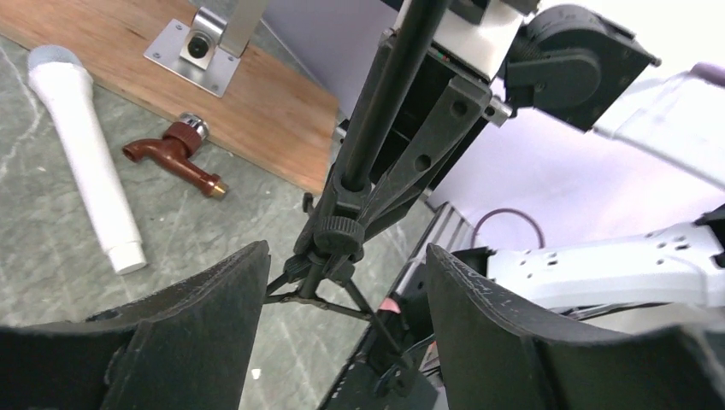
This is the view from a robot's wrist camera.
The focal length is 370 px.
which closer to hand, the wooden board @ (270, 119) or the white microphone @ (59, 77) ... The white microphone.
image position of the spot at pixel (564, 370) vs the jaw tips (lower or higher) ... Lower.
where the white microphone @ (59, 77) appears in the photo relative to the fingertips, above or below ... Above.
